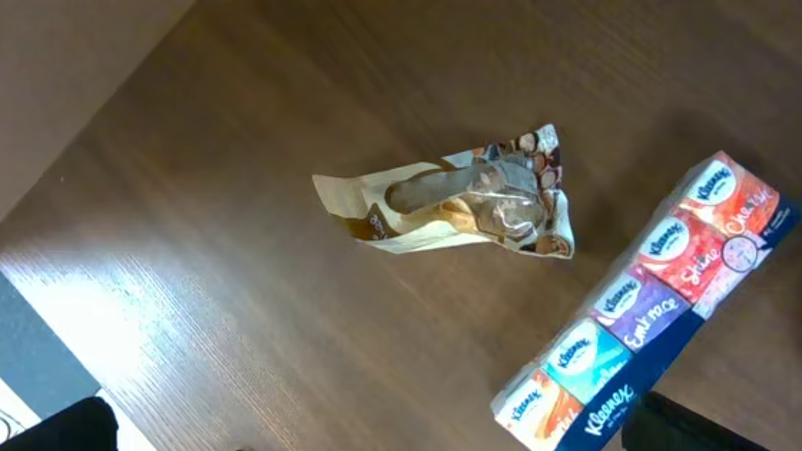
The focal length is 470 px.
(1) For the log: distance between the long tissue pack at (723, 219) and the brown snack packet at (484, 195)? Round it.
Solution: ~0.18 meters
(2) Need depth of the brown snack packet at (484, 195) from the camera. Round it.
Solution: ~0.38 meters
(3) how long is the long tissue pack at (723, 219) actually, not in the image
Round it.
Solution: ~0.26 meters
